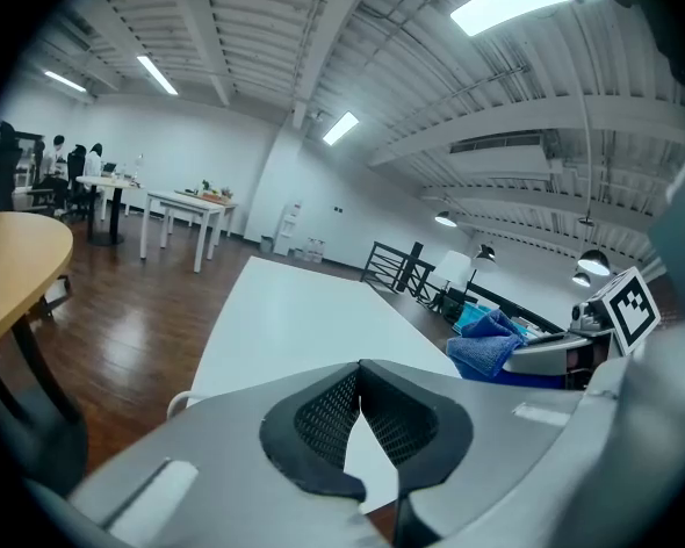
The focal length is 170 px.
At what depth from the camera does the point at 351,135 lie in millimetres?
3104

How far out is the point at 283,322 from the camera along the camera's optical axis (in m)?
0.395

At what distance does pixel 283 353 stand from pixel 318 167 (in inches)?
163.16

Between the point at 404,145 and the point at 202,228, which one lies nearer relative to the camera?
the point at 202,228

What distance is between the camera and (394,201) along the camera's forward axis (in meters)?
4.285

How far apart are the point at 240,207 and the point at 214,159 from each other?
3.838ft

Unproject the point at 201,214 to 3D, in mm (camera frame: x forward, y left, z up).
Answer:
(1651, 1617, 660)

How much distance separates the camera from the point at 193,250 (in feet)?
7.324

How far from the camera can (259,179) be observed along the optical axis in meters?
3.295

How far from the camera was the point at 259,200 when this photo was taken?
333.9 cm

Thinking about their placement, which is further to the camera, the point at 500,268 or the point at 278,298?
the point at 500,268

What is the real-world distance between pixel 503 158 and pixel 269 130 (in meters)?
4.238

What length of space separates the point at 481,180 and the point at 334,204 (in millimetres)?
3255

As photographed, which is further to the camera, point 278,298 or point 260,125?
point 260,125

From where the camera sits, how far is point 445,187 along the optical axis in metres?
3.675

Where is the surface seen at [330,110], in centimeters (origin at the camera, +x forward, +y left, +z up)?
(243.0, 27.1, 292.3)

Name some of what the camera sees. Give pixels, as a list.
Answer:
- blue cloth (487, 347)

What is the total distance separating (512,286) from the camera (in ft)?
11.193
